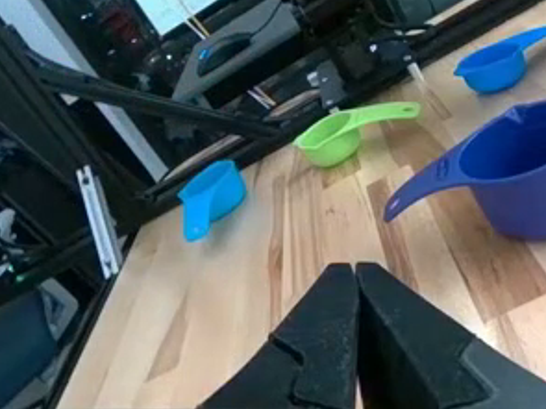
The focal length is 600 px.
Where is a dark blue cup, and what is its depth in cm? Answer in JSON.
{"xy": [532, 202], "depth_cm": 34.3}
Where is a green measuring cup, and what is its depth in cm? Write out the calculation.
Location: (330, 139)
Edge pixels: (306, 155), (395, 102)
Size in pixels = sqrt((395 - 306)^2 + (155 - 102)^2) = 104 px
Physical size: about 10.4 cm
Distance from the camera = focal length * physical size / size in pixels = 600 * 10.4 / 104 = 60.0 cm
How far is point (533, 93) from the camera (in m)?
0.522
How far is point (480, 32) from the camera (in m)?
0.720
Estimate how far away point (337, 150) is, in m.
0.614
